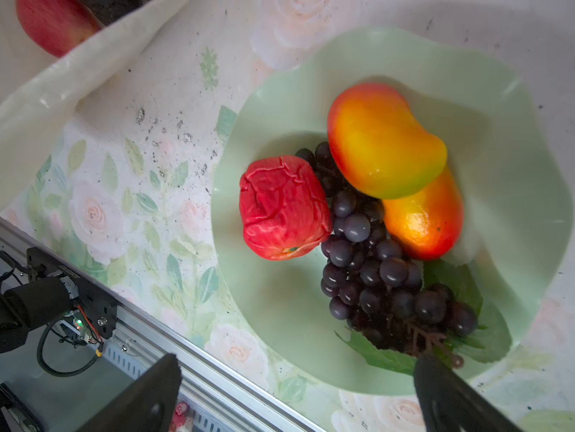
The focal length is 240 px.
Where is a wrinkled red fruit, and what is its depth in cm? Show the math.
Location: (283, 209)
Opposite edges: (240, 216), (326, 199)
Size in pixels = sqrt((326 - 240)^2 + (216 - 199)^2) = 88 px
True size: about 5.9 cm
Distance from the camera = focal length * true size / size in pixels = 240 * 5.9 / 88 = 16.1 cm
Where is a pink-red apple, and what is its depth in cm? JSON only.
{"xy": [53, 26], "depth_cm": 23.1}
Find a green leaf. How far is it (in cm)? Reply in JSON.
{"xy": [380, 355], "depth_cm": 14.0}
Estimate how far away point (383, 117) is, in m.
0.13
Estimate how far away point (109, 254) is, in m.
0.35
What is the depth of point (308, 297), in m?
0.22
